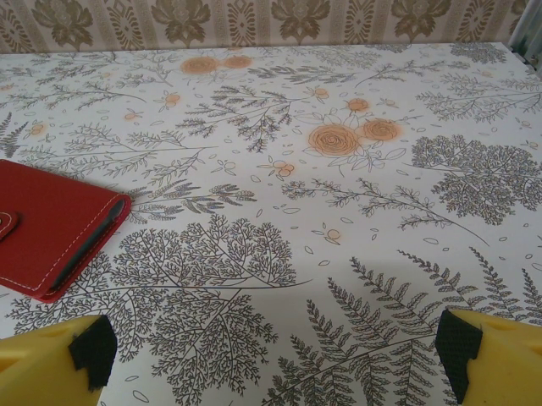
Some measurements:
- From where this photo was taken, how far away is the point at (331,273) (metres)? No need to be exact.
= 0.19
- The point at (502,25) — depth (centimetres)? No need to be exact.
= 40
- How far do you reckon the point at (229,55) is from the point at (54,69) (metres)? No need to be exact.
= 0.19
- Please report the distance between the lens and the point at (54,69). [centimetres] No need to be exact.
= 35
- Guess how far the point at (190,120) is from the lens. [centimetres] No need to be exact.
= 29
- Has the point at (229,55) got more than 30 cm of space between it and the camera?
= yes
